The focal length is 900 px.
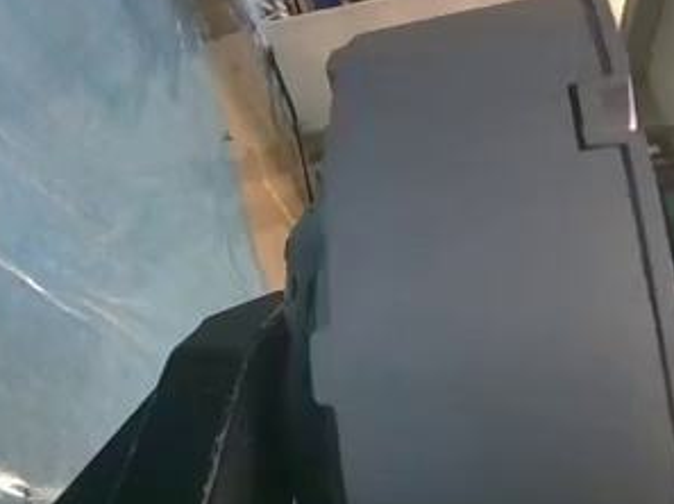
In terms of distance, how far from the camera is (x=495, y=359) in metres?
0.071

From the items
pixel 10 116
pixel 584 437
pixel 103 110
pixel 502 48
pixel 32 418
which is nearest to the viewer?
pixel 584 437

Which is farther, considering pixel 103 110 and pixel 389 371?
pixel 103 110

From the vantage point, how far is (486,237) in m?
0.077

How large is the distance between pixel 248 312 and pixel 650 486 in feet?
0.145

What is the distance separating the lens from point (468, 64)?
3.57 inches

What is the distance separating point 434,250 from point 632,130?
2.2 centimetres

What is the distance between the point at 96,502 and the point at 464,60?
55 millimetres

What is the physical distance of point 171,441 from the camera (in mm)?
73

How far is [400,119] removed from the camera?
0.089 meters

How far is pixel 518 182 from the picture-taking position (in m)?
0.080

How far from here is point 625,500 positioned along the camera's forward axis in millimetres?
67

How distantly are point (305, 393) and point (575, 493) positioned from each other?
0.028 meters

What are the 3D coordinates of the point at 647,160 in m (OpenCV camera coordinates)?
(0.028, -0.008, 0.078)

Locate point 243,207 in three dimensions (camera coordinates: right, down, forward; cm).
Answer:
(-6.2, -3.0, 62.0)

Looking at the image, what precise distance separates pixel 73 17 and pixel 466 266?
33.4cm

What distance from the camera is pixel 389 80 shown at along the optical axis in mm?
93

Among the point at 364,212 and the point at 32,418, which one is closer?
the point at 364,212

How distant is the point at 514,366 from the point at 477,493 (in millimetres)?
10

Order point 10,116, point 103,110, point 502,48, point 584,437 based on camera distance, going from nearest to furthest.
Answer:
point 584,437 → point 502,48 → point 10,116 → point 103,110

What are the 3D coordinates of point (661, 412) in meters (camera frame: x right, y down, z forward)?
(0.025, 0.012, 0.067)

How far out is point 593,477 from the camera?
0.223ft
